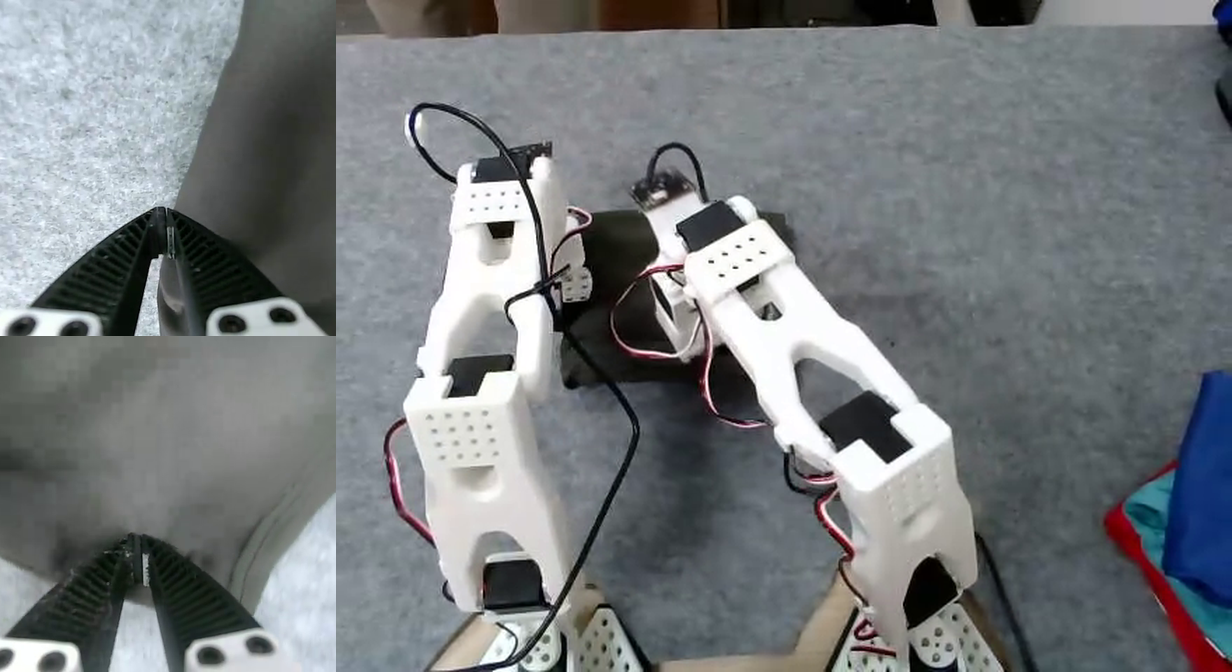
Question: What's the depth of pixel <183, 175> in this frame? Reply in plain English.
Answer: Pixel <183, 175> is at a depth of 128 millimetres.

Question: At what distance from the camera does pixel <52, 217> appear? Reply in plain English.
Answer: Pixel <52, 217> sits 143 millimetres from the camera.

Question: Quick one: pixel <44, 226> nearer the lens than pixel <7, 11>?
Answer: no

